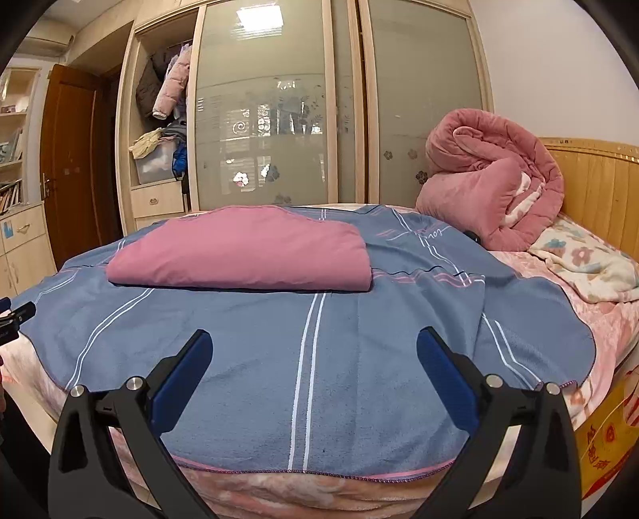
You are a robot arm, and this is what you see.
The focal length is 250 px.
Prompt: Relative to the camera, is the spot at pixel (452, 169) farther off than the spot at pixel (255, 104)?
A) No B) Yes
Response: A

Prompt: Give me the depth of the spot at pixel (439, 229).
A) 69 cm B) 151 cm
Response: A

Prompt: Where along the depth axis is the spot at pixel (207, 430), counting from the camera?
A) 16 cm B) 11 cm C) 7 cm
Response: A

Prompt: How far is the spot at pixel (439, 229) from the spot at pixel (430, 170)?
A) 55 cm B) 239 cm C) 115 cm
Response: A

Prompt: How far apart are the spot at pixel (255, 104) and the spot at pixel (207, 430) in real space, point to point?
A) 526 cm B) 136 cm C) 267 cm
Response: B

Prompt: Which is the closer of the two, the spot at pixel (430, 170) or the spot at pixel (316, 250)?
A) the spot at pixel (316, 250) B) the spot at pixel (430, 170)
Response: A

